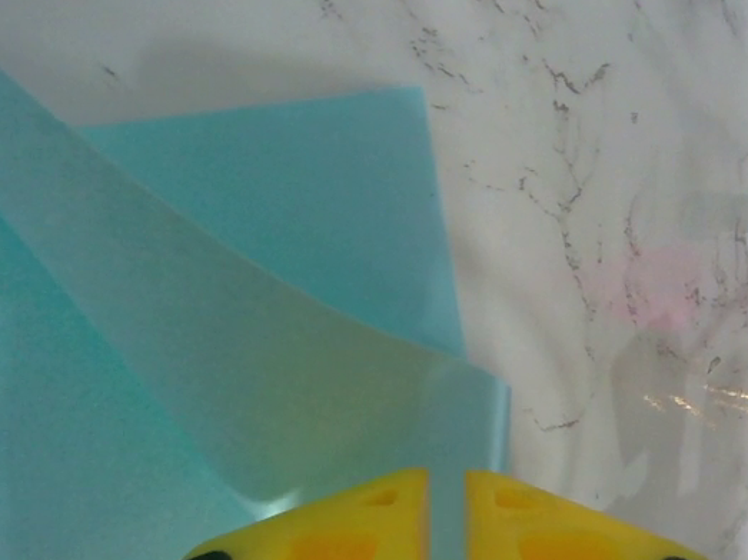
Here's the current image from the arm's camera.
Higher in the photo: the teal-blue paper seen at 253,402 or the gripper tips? the teal-blue paper seen at 253,402
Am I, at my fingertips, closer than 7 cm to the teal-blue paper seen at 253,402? yes
